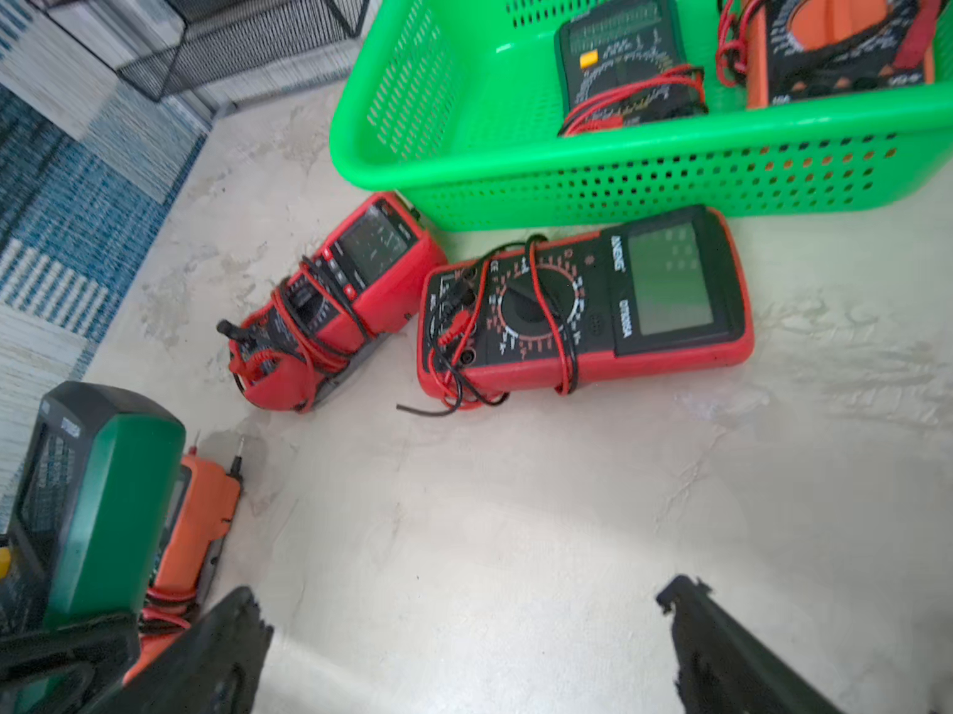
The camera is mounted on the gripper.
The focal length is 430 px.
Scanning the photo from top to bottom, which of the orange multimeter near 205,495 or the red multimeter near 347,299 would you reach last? the orange multimeter
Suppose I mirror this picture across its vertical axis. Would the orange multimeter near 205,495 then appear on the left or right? right
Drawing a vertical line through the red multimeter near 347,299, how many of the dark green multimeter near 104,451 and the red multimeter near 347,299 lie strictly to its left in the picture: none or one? one
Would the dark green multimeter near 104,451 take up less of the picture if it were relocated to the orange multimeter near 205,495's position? yes
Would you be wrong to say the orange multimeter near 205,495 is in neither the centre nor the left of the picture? yes
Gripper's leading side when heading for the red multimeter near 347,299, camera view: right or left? left
